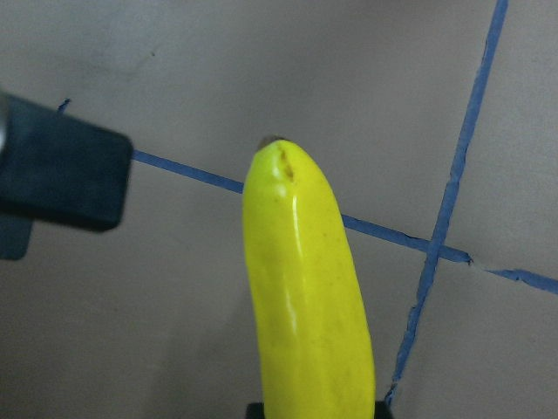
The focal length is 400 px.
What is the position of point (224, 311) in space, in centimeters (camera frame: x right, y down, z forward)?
(-4.7, 8.7, 34.1)

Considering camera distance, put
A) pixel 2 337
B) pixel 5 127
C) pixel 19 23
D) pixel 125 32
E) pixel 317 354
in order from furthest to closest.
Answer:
pixel 19 23, pixel 125 32, pixel 2 337, pixel 317 354, pixel 5 127

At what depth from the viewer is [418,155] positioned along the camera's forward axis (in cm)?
34.4

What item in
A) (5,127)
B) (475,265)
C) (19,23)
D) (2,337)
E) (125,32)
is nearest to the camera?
(5,127)

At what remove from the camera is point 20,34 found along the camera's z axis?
47.5cm

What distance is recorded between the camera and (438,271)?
316 mm

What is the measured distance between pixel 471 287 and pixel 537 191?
94 millimetres

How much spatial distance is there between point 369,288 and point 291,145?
20.3 centimetres

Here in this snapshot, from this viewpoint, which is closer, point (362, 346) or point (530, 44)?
point (362, 346)

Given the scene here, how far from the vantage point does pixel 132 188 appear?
0.390m

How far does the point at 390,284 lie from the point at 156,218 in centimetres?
21.6

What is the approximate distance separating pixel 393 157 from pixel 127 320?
273 millimetres

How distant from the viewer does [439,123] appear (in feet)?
1.139

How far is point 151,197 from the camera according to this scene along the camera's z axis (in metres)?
0.383

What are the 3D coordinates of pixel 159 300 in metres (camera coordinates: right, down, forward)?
(-0.106, 0.081, 0.355)

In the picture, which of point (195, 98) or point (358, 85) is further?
point (195, 98)

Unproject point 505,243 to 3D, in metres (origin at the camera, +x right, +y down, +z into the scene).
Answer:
(0.175, 0.027, 0.312)

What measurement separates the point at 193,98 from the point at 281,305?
0.320 metres

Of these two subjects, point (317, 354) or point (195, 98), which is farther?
point (195, 98)

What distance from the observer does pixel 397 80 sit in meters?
0.365

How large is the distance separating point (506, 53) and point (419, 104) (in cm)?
8.7

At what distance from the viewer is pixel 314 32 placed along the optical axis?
396 millimetres

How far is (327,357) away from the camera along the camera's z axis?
0.126 metres
